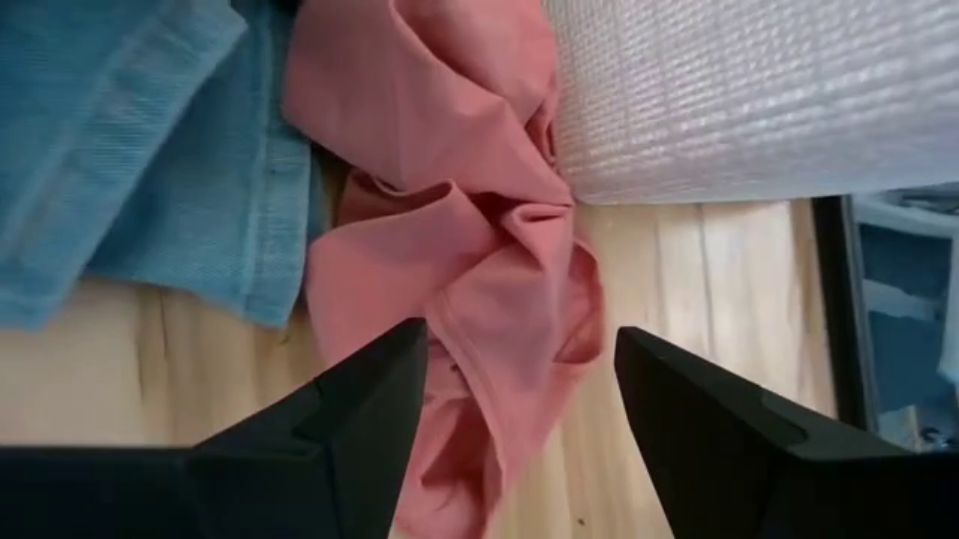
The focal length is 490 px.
Operator: How far forward along the approach axis does the pink garment at (x=448, y=225) sit relative to the gripper's fingertips?
(a) 19 centimetres (b) 10 centimetres (c) 3 centimetres (d) 5 centimetres
Robot: d
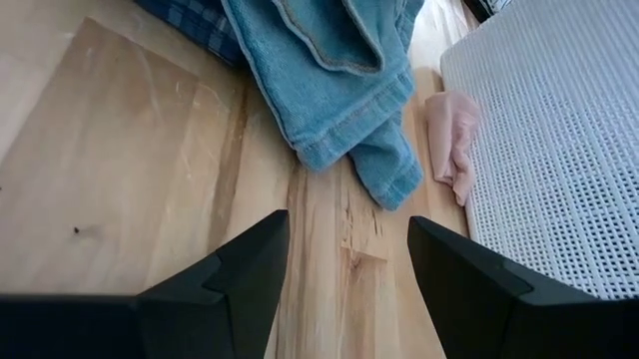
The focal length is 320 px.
Operator: How far forward along the approach axis does the shirt at (x=329, y=69) sit relative to the gripper's fingertips?
(a) 6 centimetres (b) 3 centimetres (c) 2 centimetres (d) 4 centimetres
Robot: a
